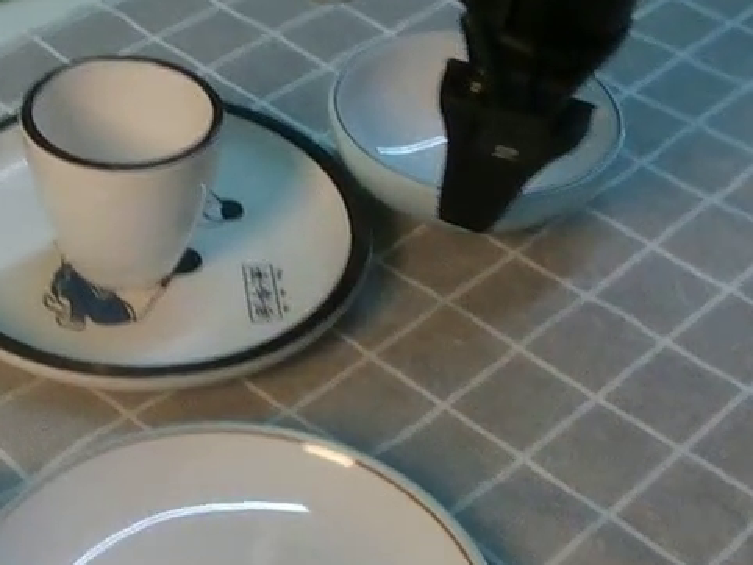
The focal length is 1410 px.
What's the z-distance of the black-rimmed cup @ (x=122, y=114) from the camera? Roughly 55.8 centimeters.
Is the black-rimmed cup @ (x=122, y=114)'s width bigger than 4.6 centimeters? Yes
